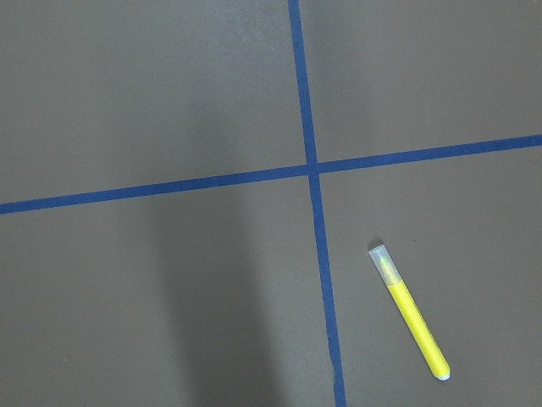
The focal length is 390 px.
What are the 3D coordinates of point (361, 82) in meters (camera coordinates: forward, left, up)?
(0.368, -0.085, 0.112)

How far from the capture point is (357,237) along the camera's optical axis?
37.0cm

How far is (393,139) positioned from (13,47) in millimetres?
384

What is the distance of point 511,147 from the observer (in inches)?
14.23

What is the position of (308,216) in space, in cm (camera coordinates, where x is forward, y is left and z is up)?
(37.3, -3.6, -1.4)

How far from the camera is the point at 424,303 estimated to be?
368mm

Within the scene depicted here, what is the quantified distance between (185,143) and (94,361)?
9.22 inches

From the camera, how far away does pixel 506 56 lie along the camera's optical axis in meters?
0.361

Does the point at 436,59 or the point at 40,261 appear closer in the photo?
the point at 436,59

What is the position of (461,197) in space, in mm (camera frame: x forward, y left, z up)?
(365, -177, 4)

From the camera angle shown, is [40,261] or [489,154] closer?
[489,154]

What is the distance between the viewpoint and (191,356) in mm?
382

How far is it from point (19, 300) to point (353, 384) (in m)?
0.340

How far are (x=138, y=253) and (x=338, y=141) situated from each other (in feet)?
0.730

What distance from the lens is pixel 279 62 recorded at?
1.222 ft

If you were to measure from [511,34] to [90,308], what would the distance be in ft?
1.574

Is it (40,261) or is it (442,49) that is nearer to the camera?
(442,49)

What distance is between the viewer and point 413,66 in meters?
0.365

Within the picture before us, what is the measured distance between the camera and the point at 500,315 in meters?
0.364

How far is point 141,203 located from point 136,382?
0.582 feet

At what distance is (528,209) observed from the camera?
1.185ft
